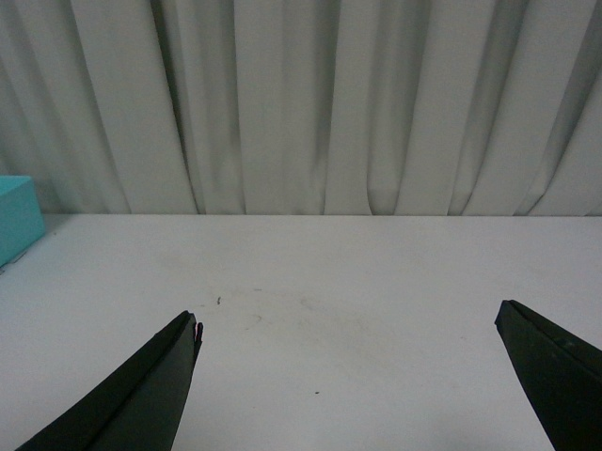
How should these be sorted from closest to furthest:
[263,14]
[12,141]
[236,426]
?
[236,426]
[263,14]
[12,141]

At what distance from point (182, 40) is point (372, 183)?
0.350 meters

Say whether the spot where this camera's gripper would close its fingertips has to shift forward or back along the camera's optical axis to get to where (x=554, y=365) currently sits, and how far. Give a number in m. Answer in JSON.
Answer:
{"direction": "back", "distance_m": 0.021}

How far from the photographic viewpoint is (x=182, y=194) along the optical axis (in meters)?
0.635

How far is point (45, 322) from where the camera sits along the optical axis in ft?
1.514

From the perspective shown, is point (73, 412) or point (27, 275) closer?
point (73, 412)

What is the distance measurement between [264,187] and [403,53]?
0.942 ft

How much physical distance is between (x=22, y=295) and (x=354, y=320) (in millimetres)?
447

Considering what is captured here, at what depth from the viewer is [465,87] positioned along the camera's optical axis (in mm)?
517

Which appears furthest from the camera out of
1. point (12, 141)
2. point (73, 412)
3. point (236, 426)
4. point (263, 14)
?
point (12, 141)

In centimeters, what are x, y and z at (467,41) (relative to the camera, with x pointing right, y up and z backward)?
(21.7, 24.6, -48.5)

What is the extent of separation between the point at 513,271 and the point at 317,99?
0.381m

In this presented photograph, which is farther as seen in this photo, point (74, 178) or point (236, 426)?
point (74, 178)

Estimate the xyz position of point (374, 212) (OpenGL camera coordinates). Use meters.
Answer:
(0.128, 0.030, -0.655)

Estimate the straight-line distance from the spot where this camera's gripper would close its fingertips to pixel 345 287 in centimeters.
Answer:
42.3

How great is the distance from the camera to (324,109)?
0.556 m

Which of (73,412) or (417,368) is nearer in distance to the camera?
(73,412)

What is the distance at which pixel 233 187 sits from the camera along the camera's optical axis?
62.9 cm

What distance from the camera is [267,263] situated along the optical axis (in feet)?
1.857

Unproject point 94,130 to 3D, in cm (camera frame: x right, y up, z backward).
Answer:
(-32.0, 15.5, -57.6)

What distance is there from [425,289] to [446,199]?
0.185m

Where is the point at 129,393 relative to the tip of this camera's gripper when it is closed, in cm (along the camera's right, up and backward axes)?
(-4.0, -0.8, 3.1)

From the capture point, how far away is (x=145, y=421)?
7.4cm

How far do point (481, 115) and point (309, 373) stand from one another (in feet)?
1.455

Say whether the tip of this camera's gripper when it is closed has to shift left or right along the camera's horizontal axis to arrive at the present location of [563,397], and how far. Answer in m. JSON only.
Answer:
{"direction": "right", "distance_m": 0.047}

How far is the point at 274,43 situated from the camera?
49.6 centimetres

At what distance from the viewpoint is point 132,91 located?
533 millimetres
